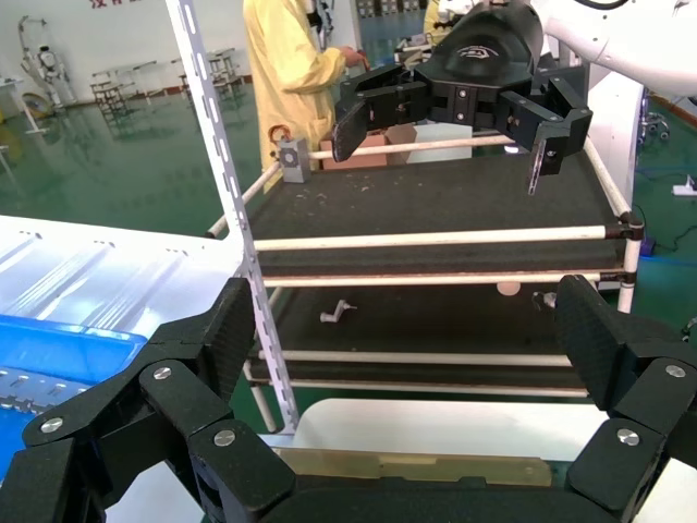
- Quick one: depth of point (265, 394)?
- ~1.55 metres
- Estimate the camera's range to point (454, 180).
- ~1.47 metres
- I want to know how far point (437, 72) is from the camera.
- ~0.31 metres
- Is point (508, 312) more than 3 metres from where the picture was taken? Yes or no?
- no
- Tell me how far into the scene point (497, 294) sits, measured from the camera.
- ~1.55 metres
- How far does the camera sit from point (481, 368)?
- ~1.32 metres
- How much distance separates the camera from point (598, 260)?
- ~0.99 metres
